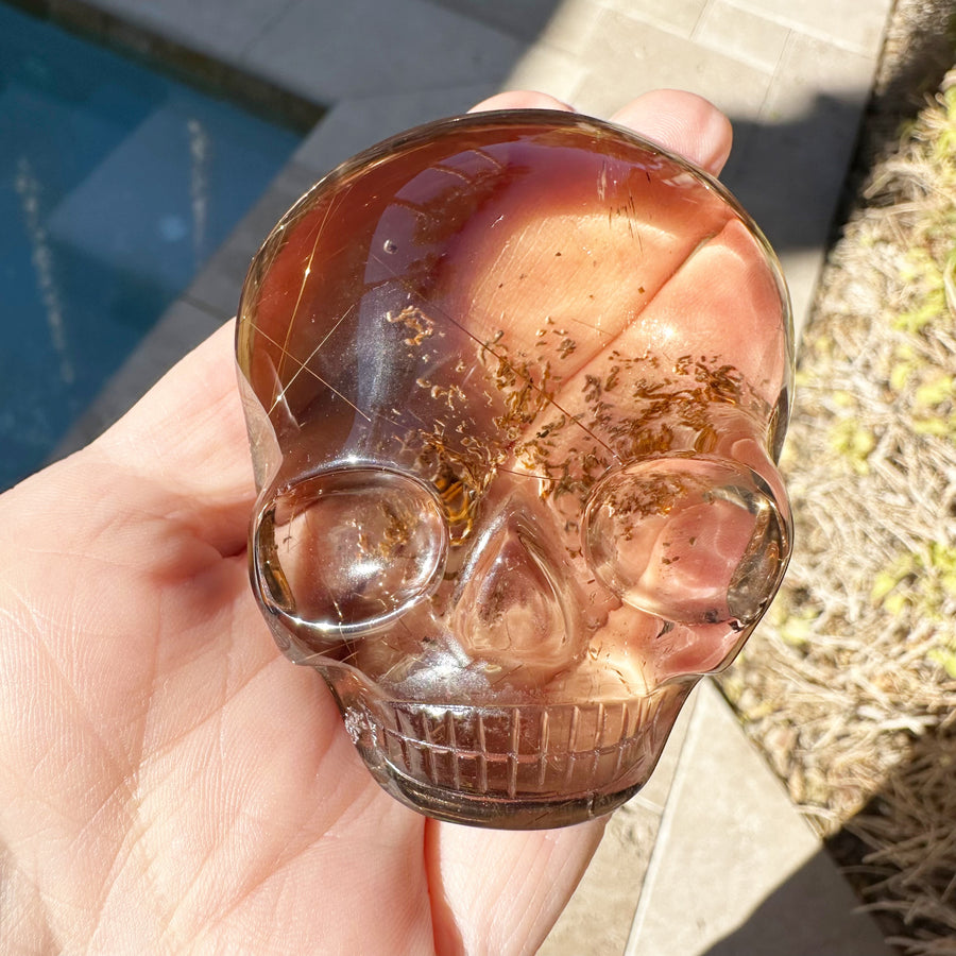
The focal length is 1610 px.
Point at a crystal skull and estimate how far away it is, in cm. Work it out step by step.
Position in the image: (513, 456)
Opposite edges: (513, 828), (518, 111)
Size in pixels = √((518 − 513)² + (828 − 111)²) = 717 px
Physical size ≈ 7.3 cm
Distance from the camera = focal length × physical size / size in pixels = 1610 × 7.3 / 717 = 16.4 cm
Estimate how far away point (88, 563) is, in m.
0.185
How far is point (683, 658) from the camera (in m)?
0.166
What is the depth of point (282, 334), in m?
0.166
